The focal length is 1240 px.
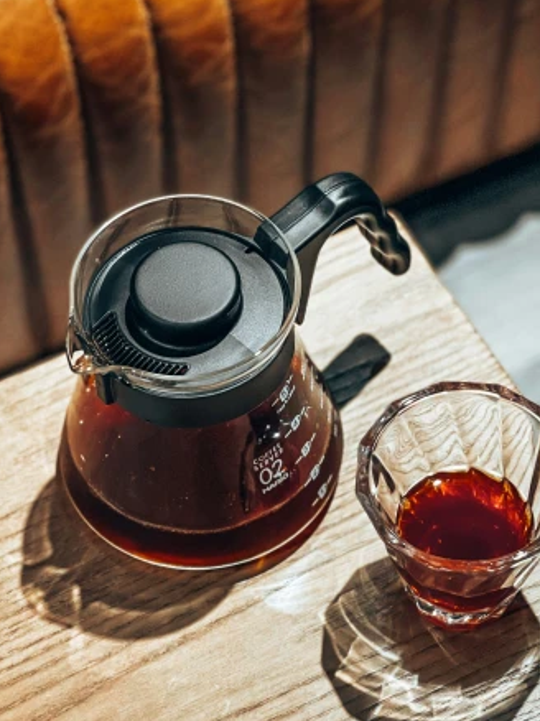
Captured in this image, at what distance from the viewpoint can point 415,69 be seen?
120 centimetres

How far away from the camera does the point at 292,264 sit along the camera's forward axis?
22.6 inches

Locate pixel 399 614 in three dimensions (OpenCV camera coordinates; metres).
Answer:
(0.07, 0.13, 0.66)

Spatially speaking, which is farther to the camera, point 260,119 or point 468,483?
point 260,119

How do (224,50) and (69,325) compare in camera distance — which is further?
(224,50)

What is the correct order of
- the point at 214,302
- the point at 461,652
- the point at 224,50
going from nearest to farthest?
the point at 214,302 → the point at 461,652 → the point at 224,50

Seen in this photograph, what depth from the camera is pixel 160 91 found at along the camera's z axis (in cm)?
107

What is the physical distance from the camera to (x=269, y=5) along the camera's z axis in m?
1.05

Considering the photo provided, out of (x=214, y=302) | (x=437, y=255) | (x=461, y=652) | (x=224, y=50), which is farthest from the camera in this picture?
(x=437, y=255)

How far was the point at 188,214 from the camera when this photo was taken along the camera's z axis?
629 mm

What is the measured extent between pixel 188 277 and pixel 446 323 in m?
0.25

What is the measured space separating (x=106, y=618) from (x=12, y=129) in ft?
1.64

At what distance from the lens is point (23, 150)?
1.04 meters

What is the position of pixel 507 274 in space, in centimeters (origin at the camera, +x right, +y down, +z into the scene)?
(28, -10, 144)

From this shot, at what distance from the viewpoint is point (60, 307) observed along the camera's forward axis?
1.23 m

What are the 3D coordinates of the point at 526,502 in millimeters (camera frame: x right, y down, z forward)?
(136, 75, 661)

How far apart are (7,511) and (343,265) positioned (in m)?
0.25

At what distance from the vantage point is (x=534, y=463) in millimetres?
652

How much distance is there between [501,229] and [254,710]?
0.95 metres

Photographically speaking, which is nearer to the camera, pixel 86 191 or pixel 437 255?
pixel 86 191

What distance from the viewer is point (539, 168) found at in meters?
1.53

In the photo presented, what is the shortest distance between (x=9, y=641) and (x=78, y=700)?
49mm

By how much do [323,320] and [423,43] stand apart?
515mm
